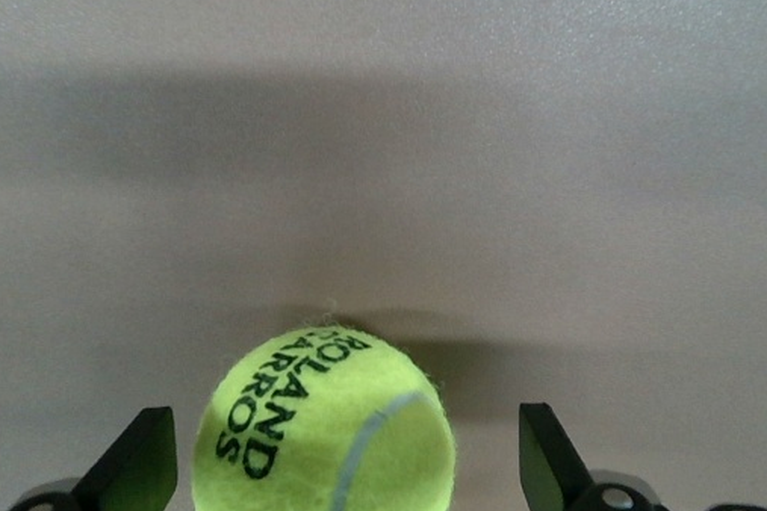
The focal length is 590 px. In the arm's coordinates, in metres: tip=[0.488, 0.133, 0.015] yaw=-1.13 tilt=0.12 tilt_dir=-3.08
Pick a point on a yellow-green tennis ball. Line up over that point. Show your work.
Yellow-green tennis ball: at (326, 461)
Going straight down, the gripper lands at: (354, 377)
Error right in the picture ≈ 0.000 m
Error up in the picture ≈ 0.019 m (as if seen from straight overhead; perspective puts the point's pixel below the landing spot)
Picture right, in the arm's axes = (cos(yaw), sin(yaw)) = (cos(-1.13), sin(-1.13)) = (0.427, -0.904)
Picture up, in the arm's axes = (-sin(yaw), cos(yaw)) = (0.904, 0.427)
Move = error right × picture right + error up × picture up = 0.000 × (0.427, -0.904) + 0.019 × (0.904, 0.427) = (0.017, 0.008) m
Goal = tip + move = (0.488, 0.133) + (0.017, 0.008) = (0.505, 0.141) m
Distance to move = √(0.017² + 0.008²) = 0.019 m
Lined up before the move (within 0.02 m)? 0.019 < 0.02, so yes
